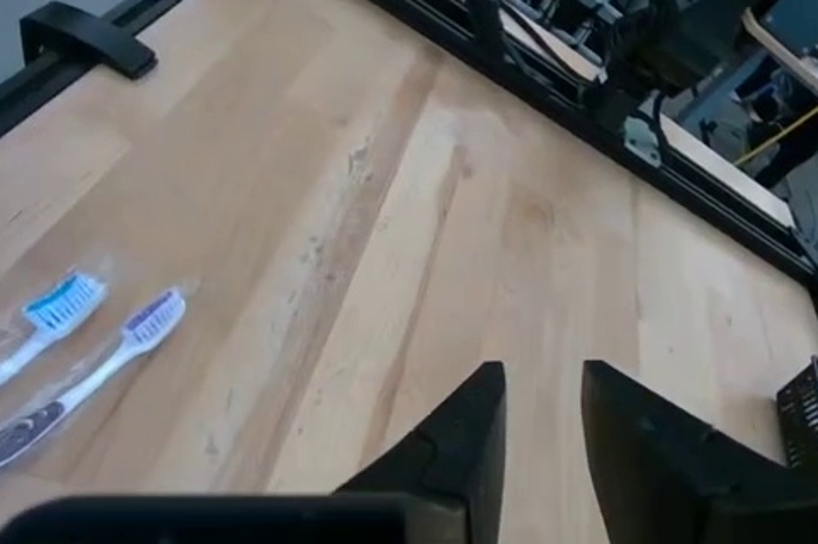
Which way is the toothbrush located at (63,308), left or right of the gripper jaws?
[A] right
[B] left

B

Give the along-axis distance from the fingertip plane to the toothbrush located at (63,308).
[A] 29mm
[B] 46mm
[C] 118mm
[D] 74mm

C

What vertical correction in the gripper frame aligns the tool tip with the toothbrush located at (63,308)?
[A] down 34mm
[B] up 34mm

A

